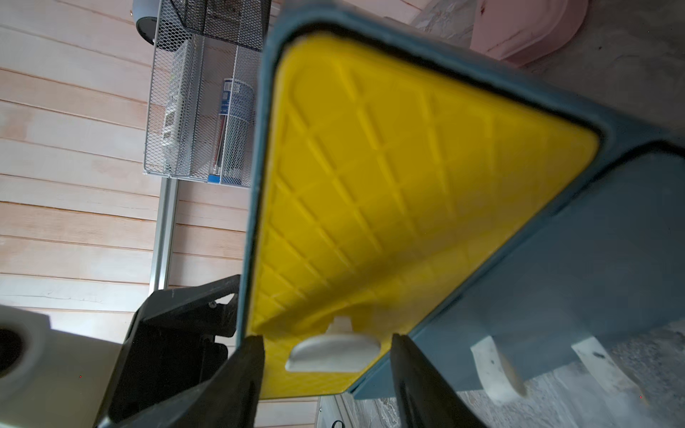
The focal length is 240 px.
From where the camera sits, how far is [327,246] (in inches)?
2.55

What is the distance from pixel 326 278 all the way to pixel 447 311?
5.4cm

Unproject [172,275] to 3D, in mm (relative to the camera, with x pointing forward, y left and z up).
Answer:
(546, 357, -137)

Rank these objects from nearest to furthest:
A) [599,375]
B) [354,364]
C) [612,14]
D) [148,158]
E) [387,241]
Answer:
[387,241] → [354,364] → [599,375] → [612,14] → [148,158]

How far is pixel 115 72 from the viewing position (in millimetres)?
481

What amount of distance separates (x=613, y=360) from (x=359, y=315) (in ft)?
0.464

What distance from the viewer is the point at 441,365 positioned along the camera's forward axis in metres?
0.129

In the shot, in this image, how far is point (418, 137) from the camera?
0.047 m

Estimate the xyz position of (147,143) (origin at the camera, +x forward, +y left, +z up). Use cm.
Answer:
(39.3, 29.8, 10.3)

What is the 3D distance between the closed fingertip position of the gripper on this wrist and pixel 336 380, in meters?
0.064

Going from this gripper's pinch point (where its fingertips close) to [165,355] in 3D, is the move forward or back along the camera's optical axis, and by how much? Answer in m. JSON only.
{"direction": "forward", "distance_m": 0.067}

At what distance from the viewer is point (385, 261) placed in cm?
7.1

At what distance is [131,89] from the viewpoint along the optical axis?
492mm

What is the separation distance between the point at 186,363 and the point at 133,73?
571mm

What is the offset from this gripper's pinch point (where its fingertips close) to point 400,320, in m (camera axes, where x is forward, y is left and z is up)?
(0.000, -0.028, 0.010)

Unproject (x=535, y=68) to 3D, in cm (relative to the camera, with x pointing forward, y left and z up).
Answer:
(21.7, -18.8, 12.1)

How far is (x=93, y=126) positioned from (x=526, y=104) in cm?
68.8

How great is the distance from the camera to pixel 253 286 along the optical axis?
0.240 ft

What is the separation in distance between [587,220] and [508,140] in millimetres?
41

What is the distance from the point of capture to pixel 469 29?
30.2 cm

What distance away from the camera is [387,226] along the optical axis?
0.203 feet

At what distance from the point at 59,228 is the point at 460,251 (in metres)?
0.720

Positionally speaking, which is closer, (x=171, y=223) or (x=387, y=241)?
(x=387, y=241)

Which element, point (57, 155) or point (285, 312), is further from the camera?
point (57, 155)

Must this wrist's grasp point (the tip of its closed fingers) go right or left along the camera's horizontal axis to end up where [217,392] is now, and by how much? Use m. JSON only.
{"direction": "left", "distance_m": 0.031}

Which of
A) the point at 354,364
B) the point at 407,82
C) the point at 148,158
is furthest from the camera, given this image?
the point at 148,158

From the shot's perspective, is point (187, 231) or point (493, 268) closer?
point (493, 268)
